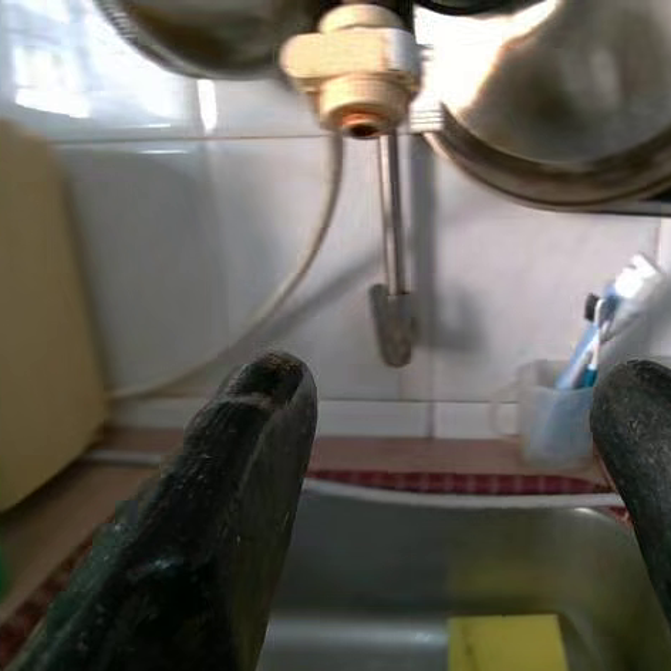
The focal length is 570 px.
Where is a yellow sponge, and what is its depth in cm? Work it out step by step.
Pixel: (491, 647)
Edge pixels: (449, 648), (563, 648)
Size in pixels = 563 − 449 = 114 px
Actual size ≈ 9.3 cm
Depth = focal length × actual size / size in pixels = 570 × 9.3 / 114 = 46.5 cm
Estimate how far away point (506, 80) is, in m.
0.393
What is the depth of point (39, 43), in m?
0.472
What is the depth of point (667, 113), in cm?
37.2
